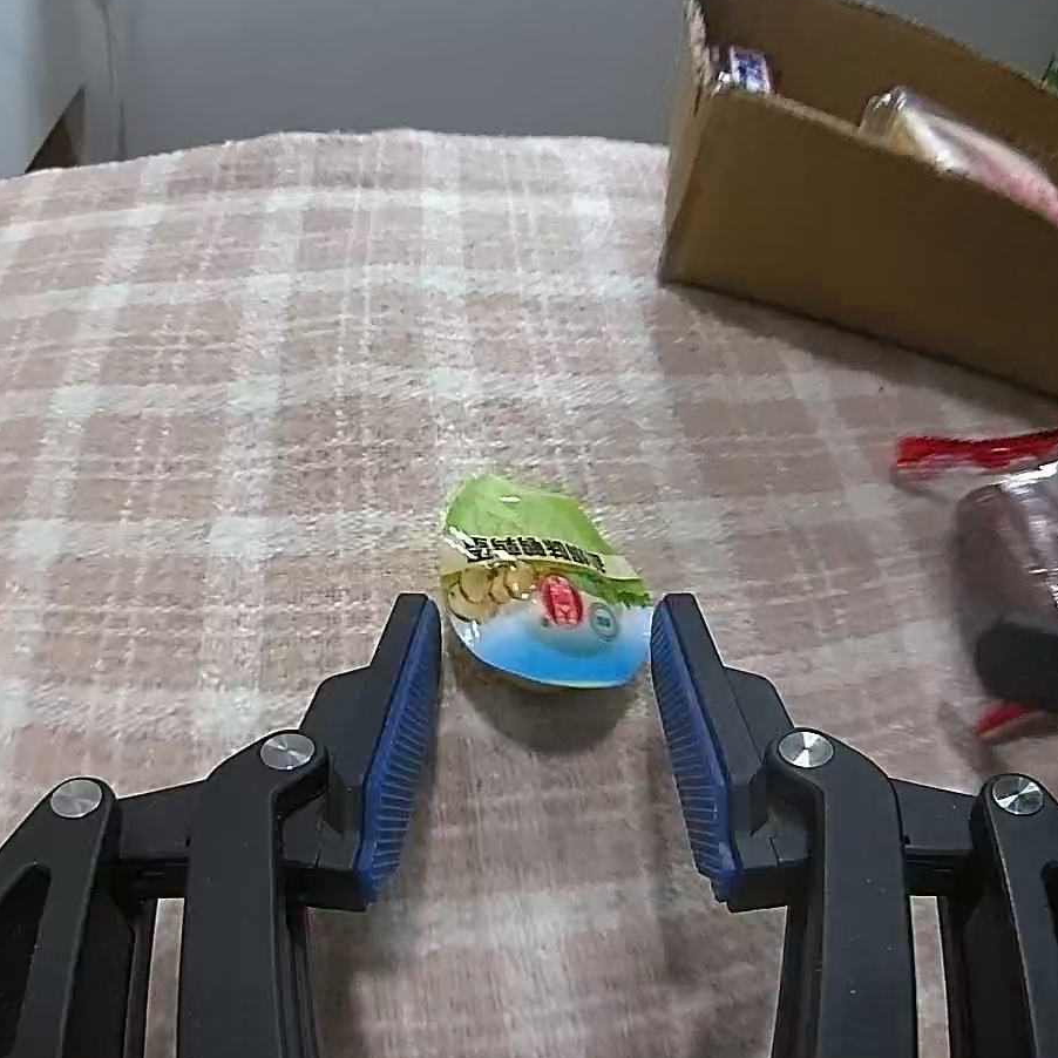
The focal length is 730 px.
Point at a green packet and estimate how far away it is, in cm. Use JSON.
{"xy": [543, 603], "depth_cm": 11.7}
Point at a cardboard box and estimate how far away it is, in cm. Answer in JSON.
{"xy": [784, 207], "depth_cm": 17.7}
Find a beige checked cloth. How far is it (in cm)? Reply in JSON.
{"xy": [74, 466], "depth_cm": 14.0}
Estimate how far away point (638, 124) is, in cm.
69.8
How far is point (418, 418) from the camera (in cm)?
16.4
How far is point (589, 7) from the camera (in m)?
0.587
